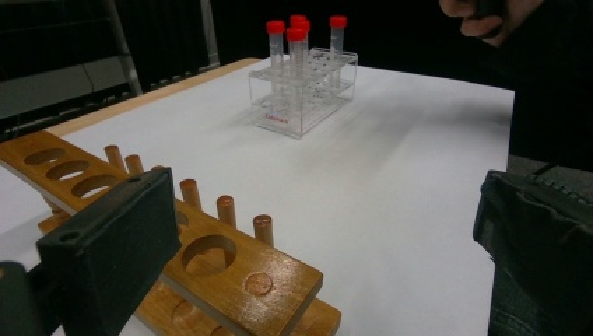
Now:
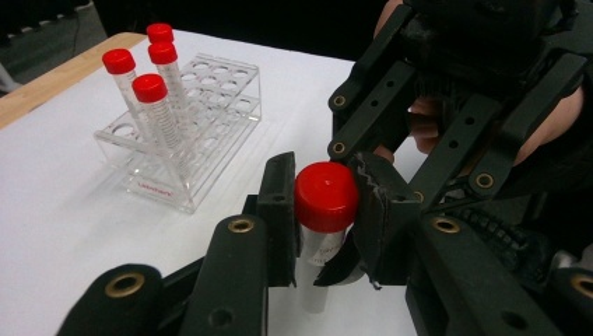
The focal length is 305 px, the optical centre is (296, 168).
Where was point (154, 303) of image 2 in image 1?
on the gripper
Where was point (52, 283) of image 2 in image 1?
[207, 158]
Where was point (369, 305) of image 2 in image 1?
[435, 195]
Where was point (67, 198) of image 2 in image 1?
[215, 125]
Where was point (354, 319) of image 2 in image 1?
[422, 200]
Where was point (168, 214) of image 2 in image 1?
[282, 138]
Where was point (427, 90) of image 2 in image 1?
out of view
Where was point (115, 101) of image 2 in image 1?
[246, 85]
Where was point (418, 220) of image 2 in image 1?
on the gripper
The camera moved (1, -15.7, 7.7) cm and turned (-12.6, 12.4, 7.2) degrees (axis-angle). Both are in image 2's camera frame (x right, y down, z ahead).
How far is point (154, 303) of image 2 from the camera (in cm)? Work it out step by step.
In image 1: it moves with the camera, so can't triangulate
Depth ≈ 5.6 cm
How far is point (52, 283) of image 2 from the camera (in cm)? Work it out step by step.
In image 1: (207, 158)
Lens distortion: small
Corrected for the turn = (207, 158) rotated by (12.6, -12.4, -7.2) degrees = (120, 102)
Parallax in y = 102 - 283 = -181 px
Pixels from centre = 102 - 168 = -66 px
Depth = (focal length * move down - pixels from centre * move ahead) / parallax = (305 * (-15.7) - (-66) * 7.7) / (-181) = (-4788.5 - (-508.2)) / (-181) = -4280.3 / (-181) = 23.6 cm
